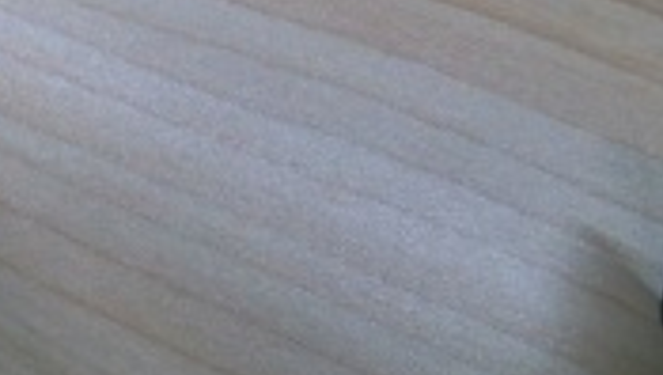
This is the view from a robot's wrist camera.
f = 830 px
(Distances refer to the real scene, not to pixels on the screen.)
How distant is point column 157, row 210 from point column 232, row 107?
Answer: 18 mm
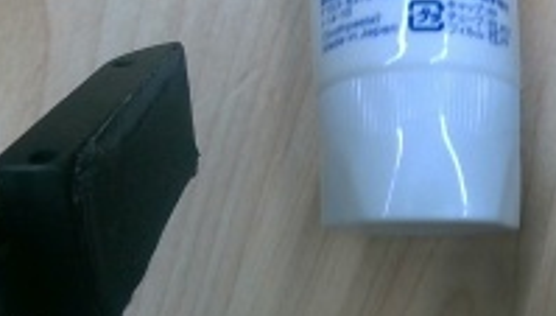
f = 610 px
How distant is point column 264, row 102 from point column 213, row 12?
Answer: 26 mm
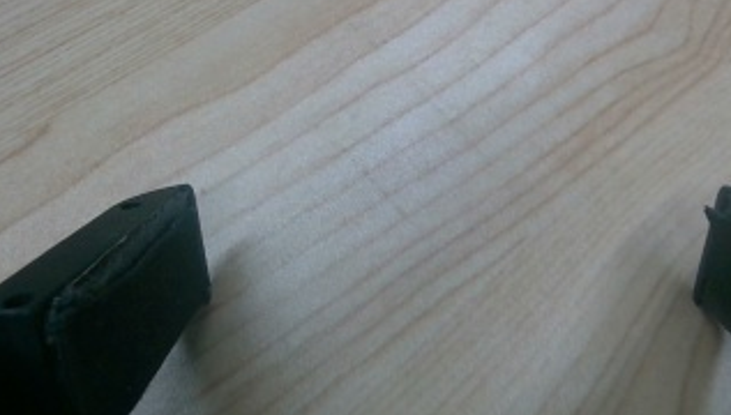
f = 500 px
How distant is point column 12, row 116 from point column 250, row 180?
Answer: 70 mm
